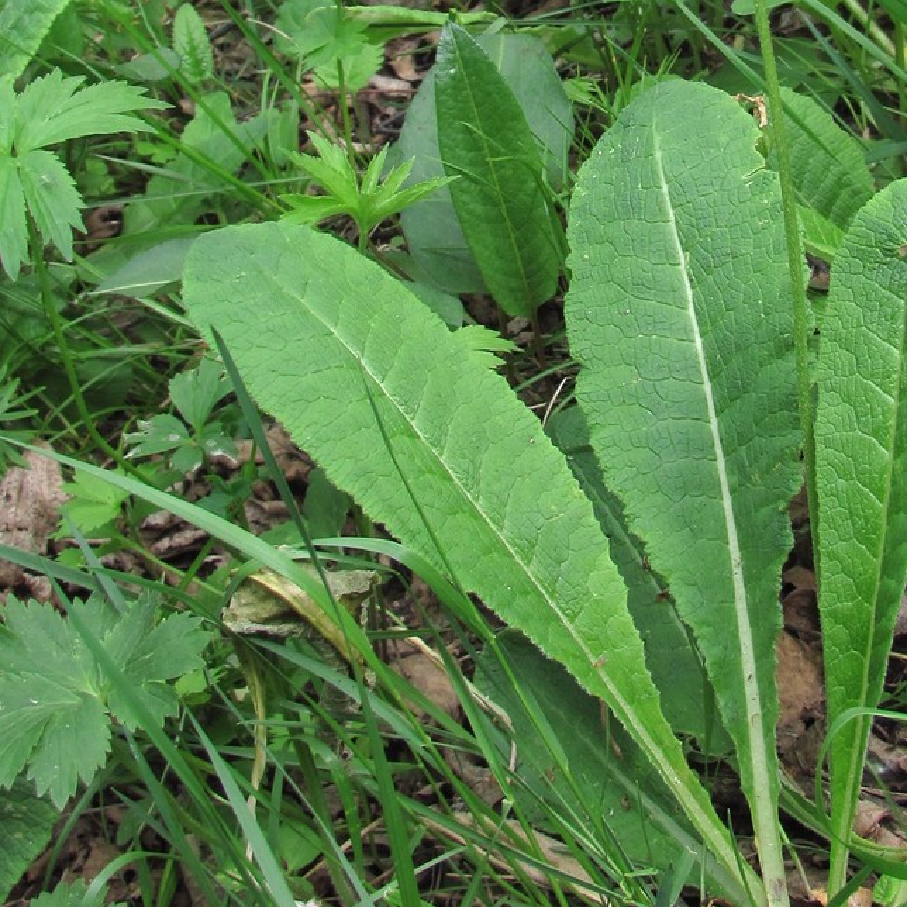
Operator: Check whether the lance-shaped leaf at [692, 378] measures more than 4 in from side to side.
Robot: No
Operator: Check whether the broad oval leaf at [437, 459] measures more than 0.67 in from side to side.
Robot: Yes
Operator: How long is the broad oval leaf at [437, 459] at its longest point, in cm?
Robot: 18.1 cm
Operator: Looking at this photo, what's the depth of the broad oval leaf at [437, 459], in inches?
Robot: 17.0 in
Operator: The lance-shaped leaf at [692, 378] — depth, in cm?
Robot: 44.0 cm
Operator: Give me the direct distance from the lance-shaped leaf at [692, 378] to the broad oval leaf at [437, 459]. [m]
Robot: 0.058 m
